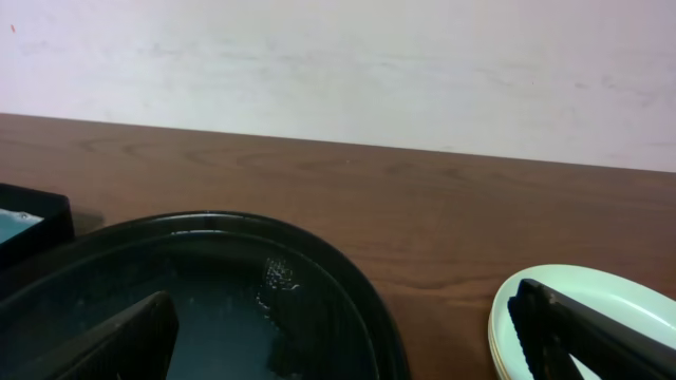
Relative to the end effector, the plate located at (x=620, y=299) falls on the right.
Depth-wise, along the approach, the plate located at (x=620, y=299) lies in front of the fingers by 15cm.
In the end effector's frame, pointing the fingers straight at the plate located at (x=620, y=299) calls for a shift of 24cm to the right and 13cm down.
